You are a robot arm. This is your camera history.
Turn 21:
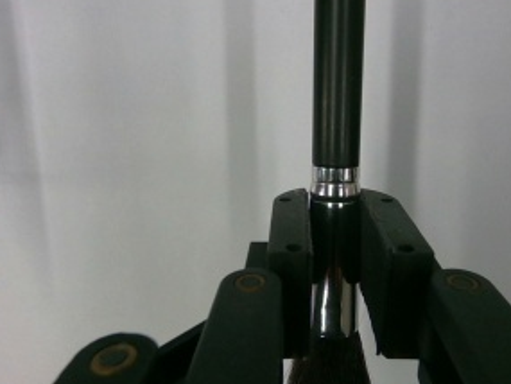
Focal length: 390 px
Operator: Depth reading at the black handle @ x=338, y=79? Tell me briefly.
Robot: About 7.9 cm from the camera.
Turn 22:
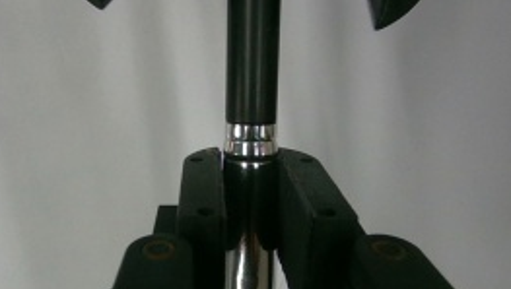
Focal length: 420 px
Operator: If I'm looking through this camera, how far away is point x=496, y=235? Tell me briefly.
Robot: Its depth is about 18.8 cm.
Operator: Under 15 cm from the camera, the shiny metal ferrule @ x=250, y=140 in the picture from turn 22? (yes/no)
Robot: Yes.
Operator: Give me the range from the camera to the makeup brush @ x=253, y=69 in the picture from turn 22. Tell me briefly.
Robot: Somewhere near 8.4 cm.
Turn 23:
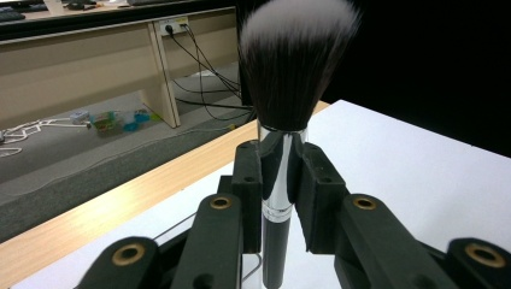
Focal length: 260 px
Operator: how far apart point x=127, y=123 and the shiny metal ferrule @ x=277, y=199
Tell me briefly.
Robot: Around 197.0 cm, point to point.
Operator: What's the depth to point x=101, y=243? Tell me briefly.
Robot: I'd say 30.4 cm.
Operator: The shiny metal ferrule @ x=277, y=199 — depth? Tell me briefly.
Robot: 9.8 cm from the camera.
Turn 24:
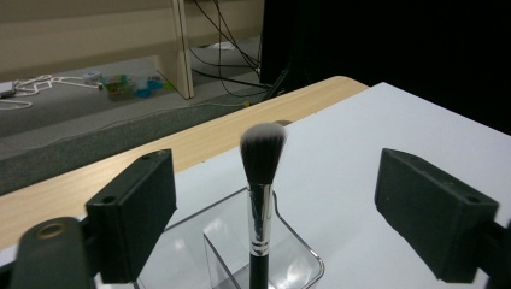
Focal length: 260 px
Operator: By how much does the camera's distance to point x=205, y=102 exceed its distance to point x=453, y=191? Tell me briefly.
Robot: Around 168.4 cm deeper.
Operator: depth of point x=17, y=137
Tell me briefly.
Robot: It's roughly 137.6 cm from the lens.
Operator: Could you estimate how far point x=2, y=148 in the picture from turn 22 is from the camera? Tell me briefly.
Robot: 19.5 cm or so.
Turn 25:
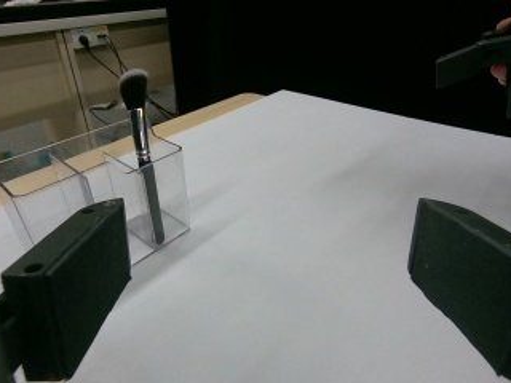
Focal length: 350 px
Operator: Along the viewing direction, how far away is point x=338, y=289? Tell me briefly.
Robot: Roughly 27.7 cm from the viewpoint.
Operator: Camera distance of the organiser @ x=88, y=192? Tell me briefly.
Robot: It's 23.3 cm away.
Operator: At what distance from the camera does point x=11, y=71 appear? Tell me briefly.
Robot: Roughly 137.3 cm.
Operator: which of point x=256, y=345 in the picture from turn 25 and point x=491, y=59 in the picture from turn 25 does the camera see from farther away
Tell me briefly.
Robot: Point x=491, y=59 in the picture from turn 25 is further away.
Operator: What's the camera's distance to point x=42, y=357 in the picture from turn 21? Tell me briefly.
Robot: 23.1 cm from the camera.
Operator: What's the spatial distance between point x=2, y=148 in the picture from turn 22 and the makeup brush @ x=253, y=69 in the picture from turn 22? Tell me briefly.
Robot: It's about 16.6 cm.
